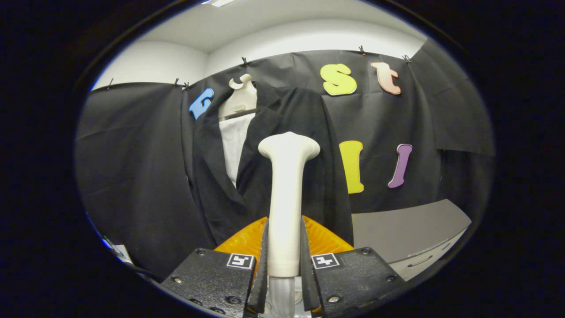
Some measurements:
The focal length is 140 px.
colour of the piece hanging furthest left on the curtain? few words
bright blue
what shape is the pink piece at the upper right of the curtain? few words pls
like a lowercase t
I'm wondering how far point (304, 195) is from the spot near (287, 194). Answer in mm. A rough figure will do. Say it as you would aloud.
one hundred fifty-six millimetres
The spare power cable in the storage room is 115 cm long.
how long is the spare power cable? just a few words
115 cm
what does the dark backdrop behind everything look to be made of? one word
fabric
